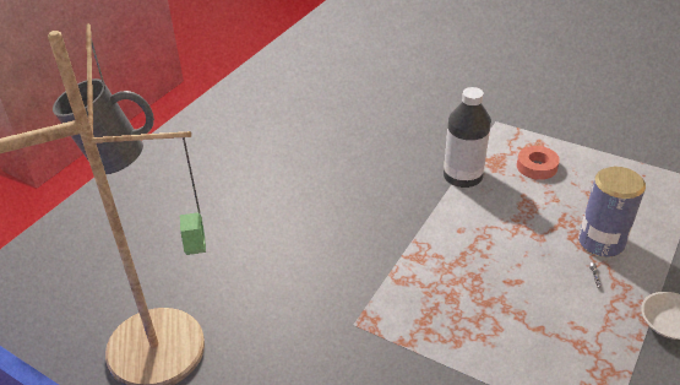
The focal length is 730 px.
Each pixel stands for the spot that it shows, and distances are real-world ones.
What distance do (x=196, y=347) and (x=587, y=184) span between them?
67.4cm

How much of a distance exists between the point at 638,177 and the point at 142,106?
668 mm

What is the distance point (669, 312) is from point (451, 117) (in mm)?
415

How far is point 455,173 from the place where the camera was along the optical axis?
119.3 centimetres

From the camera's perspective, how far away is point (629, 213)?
40.28 inches

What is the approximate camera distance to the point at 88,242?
1130mm

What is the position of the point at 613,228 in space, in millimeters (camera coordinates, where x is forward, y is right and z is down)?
(1039, 380, 51)

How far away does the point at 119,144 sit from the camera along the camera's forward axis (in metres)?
0.88

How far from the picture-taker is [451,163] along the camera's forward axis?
3.894 ft

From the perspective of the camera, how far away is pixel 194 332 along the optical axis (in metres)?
0.97

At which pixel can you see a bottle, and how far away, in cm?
[467,141], 114.4 cm

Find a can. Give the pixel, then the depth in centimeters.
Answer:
(612, 211), 102.1 centimeters

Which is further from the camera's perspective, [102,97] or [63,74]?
[102,97]

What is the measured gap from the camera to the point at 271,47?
1.56 metres

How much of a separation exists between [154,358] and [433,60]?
852 millimetres

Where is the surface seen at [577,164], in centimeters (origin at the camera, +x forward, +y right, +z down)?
(124.1, 39.4, -4.5)

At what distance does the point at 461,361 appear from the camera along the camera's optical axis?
3.112 ft
